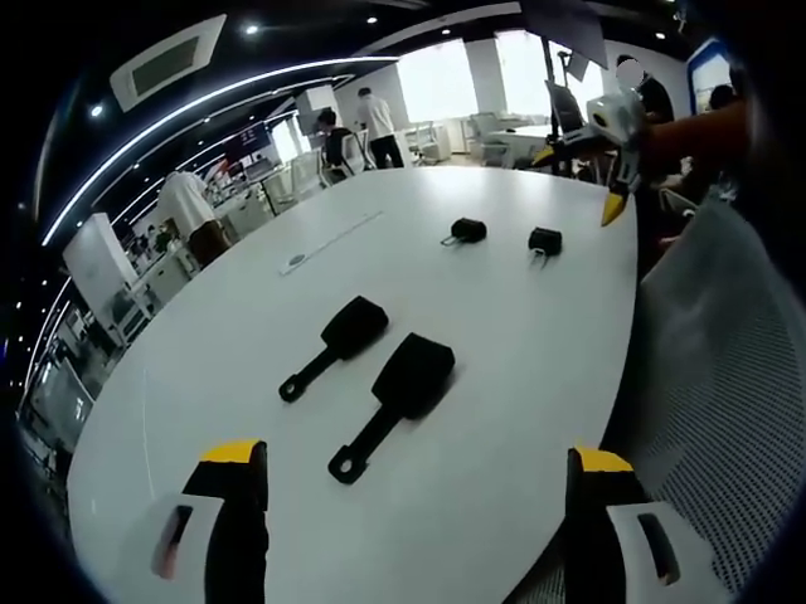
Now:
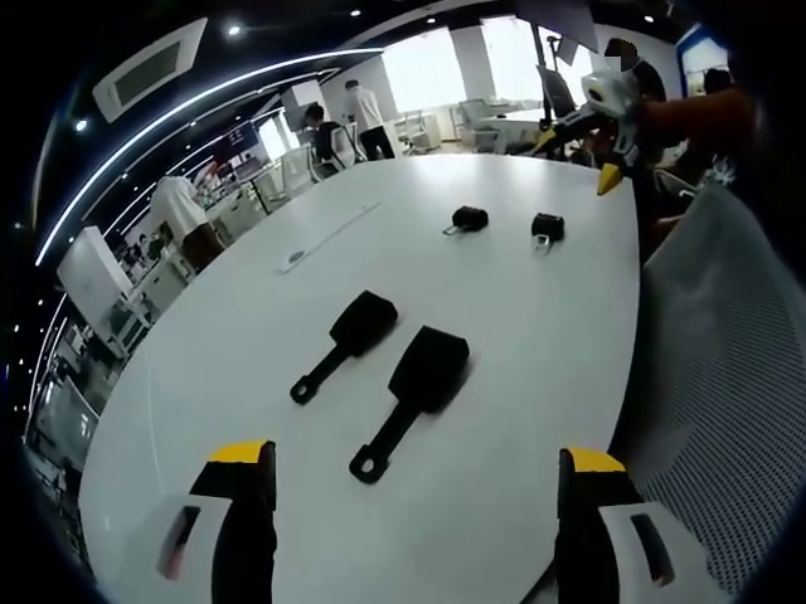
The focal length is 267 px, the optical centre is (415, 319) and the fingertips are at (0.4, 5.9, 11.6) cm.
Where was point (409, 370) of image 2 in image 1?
[393, 376]
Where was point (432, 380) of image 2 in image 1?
[415, 386]
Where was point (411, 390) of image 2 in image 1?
[393, 395]
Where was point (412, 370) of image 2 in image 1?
[396, 376]
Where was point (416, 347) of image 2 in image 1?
[401, 354]
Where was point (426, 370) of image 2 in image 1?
[410, 377]
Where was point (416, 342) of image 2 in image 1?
[401, 350]
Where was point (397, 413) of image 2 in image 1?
[379, 416]
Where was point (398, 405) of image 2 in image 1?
[380, 409]
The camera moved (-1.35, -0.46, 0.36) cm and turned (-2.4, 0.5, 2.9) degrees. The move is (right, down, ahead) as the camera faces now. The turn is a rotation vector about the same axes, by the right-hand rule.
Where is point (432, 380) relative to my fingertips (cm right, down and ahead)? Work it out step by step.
In image 1: (415, 386)
Lens distortion: small
With the camera's turn undone = (415, 386) rotated by (2.4, -0.5, -2.9) degrees = (416, 374)
Shift in x = 416 - 432 = -16 px
Pixels from centre = 416 - 415 = 1 px
Depth = (focal length * move right - pixels from centre * move ahead) / shift = (267 * (-1.35) - 1 * 0.36) / (-16) = (-360.45 - 0.36) / (-16) = -360.81 / (-16) = 22.6 cm
Right of the camera = (x - centre x) * depth / focal length = (432 - 415) * 22.6 / 267 = 1.4 cm
Down from the camera = (y - centre y) * depth / focal length = (380 - 319) * 22.6 / 267 = 5.2 cm
Offset = (right, down, depth) - fingertips = (1.4, 5.2, 22.6) - (0.4, 5.9, 11.6) = (1.0, -0.7, 11.0) cm
Would closing now pinch that exact spot? no
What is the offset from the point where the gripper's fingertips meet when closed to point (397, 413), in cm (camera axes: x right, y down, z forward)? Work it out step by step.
In image 1: (379, 416)
Lens distortion: small
With the camera's turn undone = (379, 416) rotated by (2.4, -0.5, -2.9) degrees = (382, 405)
Shift in x = 382 - 397 = -15 px
Pixels from centre = 382 - 415 = -33 px
Depth = (focal length * move right - pixels from centre * move ahead) / shift = (267 * (-1.35) - (-33) * 0.36) / (-15) = (-360.45 - (-11.88)) / (-15) = -348.57 / (-15) = 23.2 cm
Right of the camera: about -1.6 cm
Down from the camera: about 8.5 cm
Offset = (right, down, depth) - fingertips = (-1.6, 8.5, 23.2) - (0.4, 5.9, 11.6) = (-2.0, 2.6, 11.6) cm
Would closing now pinch that exact spot? no
